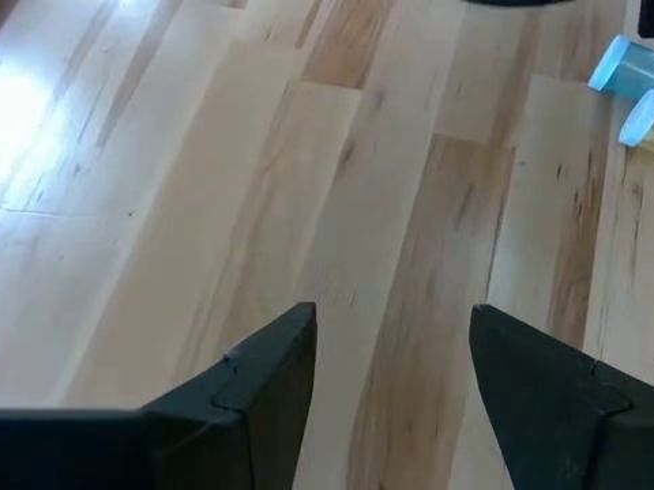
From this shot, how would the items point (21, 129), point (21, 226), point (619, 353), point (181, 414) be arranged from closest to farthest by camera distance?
point (181, 414) → point (619, 353) → point (21, 226) → point (21, 129)

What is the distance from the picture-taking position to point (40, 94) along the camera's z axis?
0.930 feet

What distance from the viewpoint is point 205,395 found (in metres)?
0.063

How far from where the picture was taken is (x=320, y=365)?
0.659ft

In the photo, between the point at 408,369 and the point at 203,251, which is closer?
the point at 408,369

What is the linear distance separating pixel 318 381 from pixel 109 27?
10.28 inches

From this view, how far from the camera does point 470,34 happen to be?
0.248 meters

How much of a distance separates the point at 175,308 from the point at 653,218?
23.4 centimetres

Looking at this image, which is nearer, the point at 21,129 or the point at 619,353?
the point at 619,353

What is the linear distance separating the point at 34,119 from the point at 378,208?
21.6cm

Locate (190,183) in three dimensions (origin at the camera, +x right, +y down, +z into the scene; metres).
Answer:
(-0.073, -0.033, 0.245)

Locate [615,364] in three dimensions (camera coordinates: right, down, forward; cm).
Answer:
(12.4, 5.1, 17.9)

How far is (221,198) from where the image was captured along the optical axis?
239 mm

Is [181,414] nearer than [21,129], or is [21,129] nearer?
[181,414]

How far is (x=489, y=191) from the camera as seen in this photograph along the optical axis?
0.215 meters

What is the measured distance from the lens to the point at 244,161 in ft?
0.800

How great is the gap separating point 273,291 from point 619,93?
20.5cm

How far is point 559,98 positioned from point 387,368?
167mm

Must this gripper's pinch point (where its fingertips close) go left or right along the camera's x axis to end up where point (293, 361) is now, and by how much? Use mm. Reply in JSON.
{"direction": "left", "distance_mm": 25}

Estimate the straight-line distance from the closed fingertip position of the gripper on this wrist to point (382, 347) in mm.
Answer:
95

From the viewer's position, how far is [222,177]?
0.243 m

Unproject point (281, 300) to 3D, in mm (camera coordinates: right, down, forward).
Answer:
(-21, 26, 214)

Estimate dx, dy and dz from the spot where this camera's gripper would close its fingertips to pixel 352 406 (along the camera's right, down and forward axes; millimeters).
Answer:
(-7, 51, 85)

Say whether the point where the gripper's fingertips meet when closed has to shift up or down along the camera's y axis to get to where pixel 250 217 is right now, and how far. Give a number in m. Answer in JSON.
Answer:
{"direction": "up", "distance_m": 0.034}

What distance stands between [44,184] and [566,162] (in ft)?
0.928

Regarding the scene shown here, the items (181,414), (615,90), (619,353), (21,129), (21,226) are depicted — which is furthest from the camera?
(21,129)

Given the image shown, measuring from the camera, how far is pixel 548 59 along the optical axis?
235 mm
